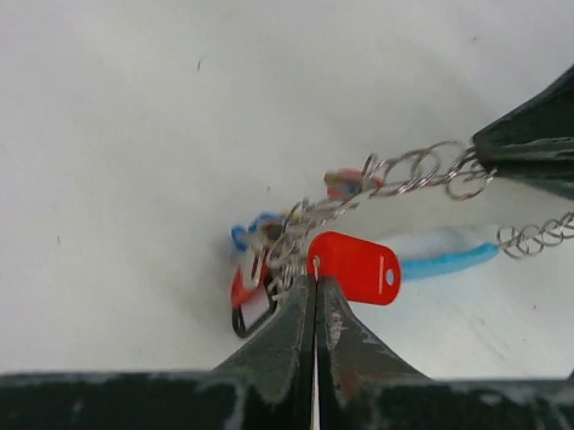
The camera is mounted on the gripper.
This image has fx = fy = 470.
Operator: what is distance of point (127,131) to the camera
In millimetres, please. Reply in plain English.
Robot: The estimated depth of point (127,131) from the camera is 284mm.
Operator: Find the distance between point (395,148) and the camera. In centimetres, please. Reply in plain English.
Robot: In this image, the depth of point (395,148) is roughly 31.4cm.
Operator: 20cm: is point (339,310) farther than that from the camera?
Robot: no
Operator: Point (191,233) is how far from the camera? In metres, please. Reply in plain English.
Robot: The range from the camera to point (191,233) is 0.271m.
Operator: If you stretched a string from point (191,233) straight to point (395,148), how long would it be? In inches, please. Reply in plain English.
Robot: Taking depth into account, point (191,233) and point (395,148) are 5.7in apart.
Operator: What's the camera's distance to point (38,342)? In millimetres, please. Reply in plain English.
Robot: Point (38,342) appears at a camera distance of 240mm.
